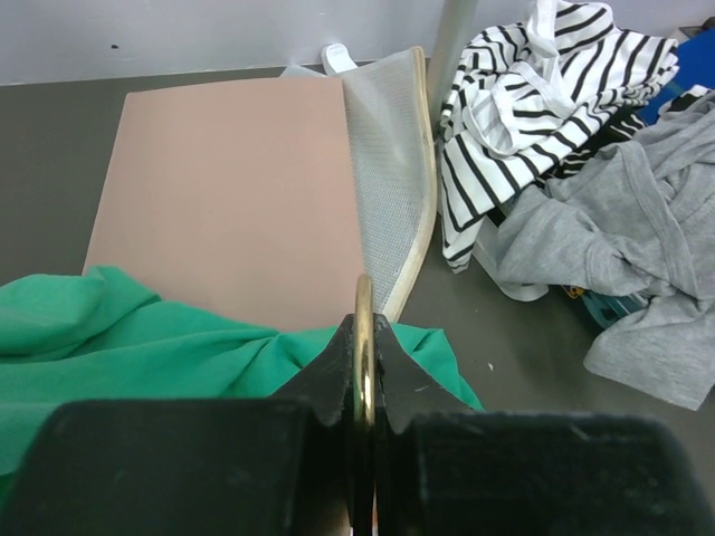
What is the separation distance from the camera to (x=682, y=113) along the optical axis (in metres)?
0.37

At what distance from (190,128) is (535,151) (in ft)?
1.10

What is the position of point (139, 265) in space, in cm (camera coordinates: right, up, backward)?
(-19.4, 0.3, -37.5)

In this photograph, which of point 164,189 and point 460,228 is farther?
point 164,189

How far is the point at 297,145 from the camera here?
44.1 centimetres

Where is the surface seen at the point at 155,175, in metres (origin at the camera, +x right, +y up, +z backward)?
(-0.201, 0.090, -0.420)

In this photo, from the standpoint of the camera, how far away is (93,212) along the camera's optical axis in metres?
0.40

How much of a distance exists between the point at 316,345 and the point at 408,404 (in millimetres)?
219

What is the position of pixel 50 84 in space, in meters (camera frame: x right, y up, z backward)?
(-0.342, 0.202, -0.473)

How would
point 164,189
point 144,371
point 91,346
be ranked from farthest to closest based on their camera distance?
point 164,189
point 91,346
point 144,371

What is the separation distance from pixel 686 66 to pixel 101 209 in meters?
0.70

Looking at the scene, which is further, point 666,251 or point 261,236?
point 261,236

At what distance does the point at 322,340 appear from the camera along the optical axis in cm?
29.6

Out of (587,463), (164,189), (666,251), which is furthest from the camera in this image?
(164,189)

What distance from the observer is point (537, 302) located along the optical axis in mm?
405

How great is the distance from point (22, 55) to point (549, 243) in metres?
0.54

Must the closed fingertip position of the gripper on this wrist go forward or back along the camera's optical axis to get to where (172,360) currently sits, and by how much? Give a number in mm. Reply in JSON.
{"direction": "forward", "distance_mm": 94}

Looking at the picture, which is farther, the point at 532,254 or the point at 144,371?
the point at 532,254

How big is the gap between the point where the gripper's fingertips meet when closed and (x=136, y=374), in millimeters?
147

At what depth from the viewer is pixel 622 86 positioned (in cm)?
38.1

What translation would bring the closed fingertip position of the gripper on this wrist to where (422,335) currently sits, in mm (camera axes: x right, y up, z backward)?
(44, -31, -181)

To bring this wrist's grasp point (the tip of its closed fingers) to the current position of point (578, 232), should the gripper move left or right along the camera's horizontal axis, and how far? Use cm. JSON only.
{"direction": "right", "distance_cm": 15.9}

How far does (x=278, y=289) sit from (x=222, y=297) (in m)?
0.05

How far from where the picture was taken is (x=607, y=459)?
3.1cm

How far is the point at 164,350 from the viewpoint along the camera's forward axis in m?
0.24

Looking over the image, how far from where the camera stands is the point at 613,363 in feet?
1.01

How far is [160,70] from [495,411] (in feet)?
1.87
